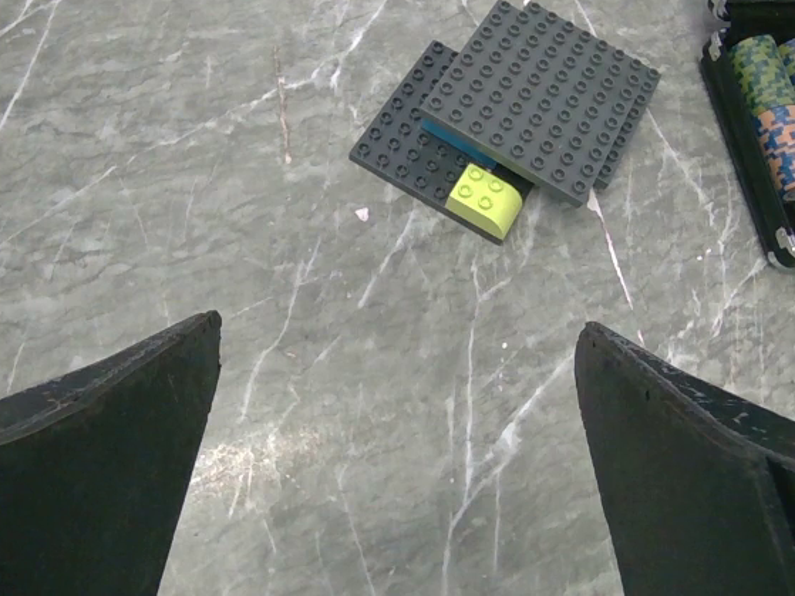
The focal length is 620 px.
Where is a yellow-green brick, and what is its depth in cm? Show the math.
Position in the image: (482, 198)
Edge pixels: (456, 184), (513, 219)
Apparent span = √((513 - 456)² + (219 - 184)²) = 67 px
Real span ≈ 4.7 cm
Depth = focal length · real span / apparent span = 620 · 4.7 / 67 = 43.5 cm
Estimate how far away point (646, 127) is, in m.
0.51
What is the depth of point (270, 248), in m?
0.42
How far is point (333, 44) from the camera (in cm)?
49.0
